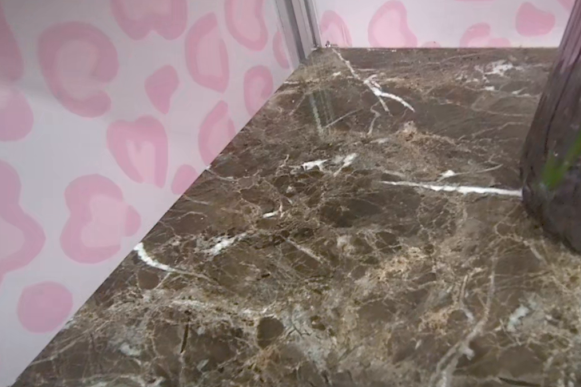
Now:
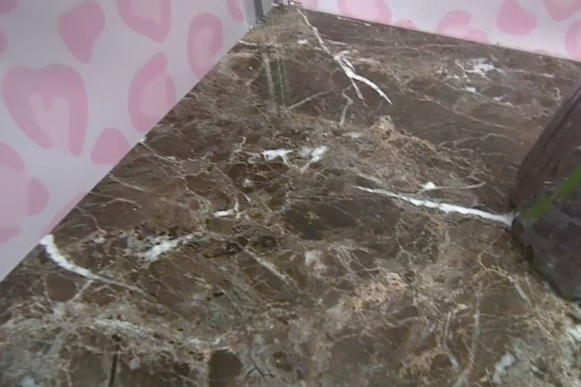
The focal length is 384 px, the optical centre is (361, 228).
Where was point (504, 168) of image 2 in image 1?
[521, 151]
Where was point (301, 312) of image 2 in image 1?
[333, 284]
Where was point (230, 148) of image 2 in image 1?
[276, 165]
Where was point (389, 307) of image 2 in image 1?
[409, 275]
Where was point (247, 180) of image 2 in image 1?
[290, 187]
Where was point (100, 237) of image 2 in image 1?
[176, 241]
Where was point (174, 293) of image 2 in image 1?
[231, 277]
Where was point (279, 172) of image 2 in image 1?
[316, 178]
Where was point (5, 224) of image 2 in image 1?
[110, 242]
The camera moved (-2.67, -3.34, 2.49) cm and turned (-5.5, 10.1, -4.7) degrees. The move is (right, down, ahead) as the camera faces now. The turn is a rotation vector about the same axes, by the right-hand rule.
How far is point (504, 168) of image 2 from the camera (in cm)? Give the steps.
Same point in image 1: (521, 151)
Lens distortion: small
With the camera's turn undone = (521, 151) rotated by (5.5, -10.1, 4.7) degrees = (456, 128)
Disparity in x = 456 - 504 = -48 px
Pixels from centre = 456 - 361 = 95 px
Depth = (focal length * move right - pixels from centre * move ahead) / disparity = (384 * (-2.67) - 95 * 2.49) / (-48) = (-1025.28 - 236.55) / (-48) = -1261.83 / (-48) = 26.3 cm
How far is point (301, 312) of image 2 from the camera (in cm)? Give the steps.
Same point in image 1: (333, 284)
Lens distortion: small
With the camera's turn undone = (333, 284) rotated by (5.5, -10.1, 4.7) degrees = (261, 242)
Disparity in y = 242 - 312 = -70 px
Pixels from centre = 242 - 228 = 14 px
Depth = (focal length * move down - pixels from centre * move ahead) / disparity = (384 * (-3.34) - 14 * 2.49) / (-70) = (-1282.56 - 34.86) / (-70) = -1317.42 / (-70) = 18.8 cm
